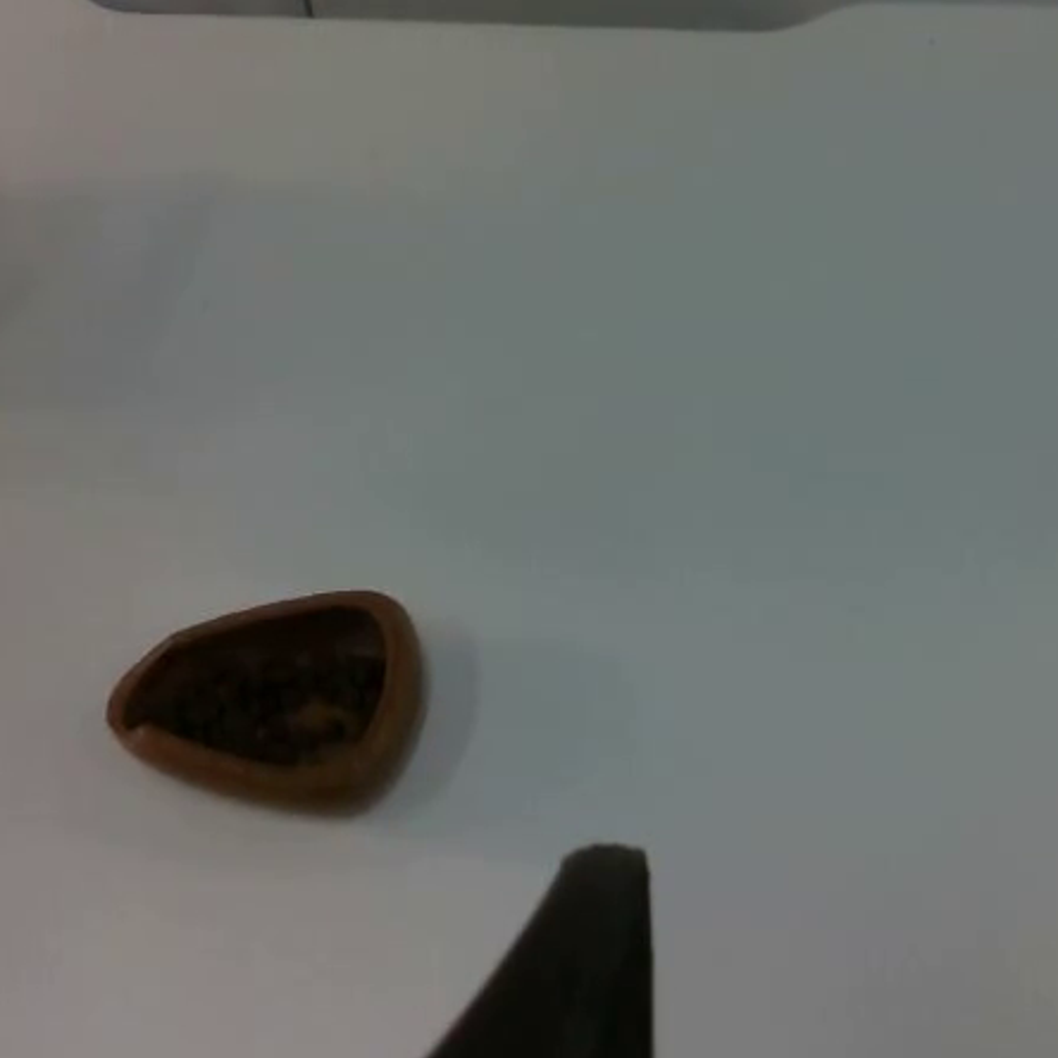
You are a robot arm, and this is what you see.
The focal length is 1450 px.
Query: Need the brown cup's length. Report lengths in cm.
Result: 9.7 cm
Query: Tell me the distance between the camera and the brown cup. Report lengths in cm.
Result: 46.4 cm
